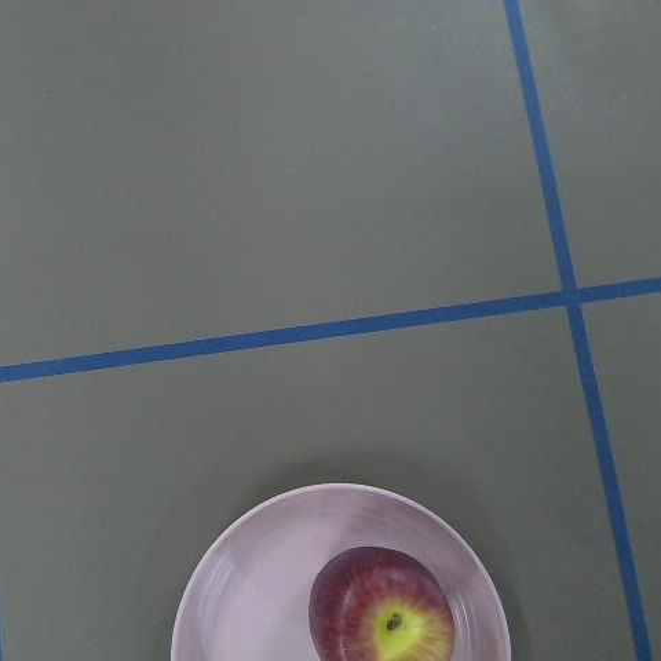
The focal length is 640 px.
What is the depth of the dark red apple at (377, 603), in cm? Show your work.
Actual size ≈ 7.2 cm
Edges: (310, 603), (446, 603)
Size in the image = 446 − 310 = 136 px
Depth = focal length × actual size ÷ size in the image = 640 × 7.2 ÷ 136 = 33.9 cm
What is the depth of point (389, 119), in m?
0.443
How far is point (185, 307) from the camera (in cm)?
42.3
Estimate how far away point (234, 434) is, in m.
0.414
